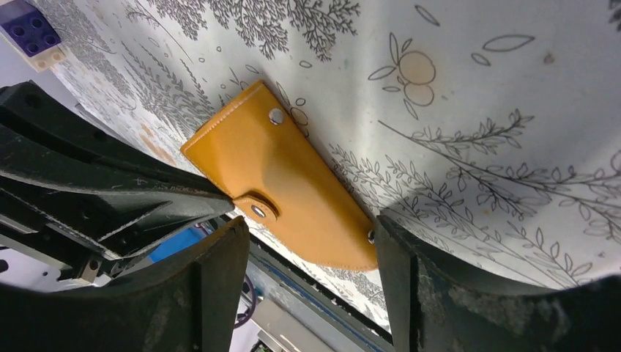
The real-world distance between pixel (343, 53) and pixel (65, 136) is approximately 15 cm.
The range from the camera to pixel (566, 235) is 9 cm.
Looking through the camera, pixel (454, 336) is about 6 cm away.
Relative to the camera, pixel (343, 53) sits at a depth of 10 cm.
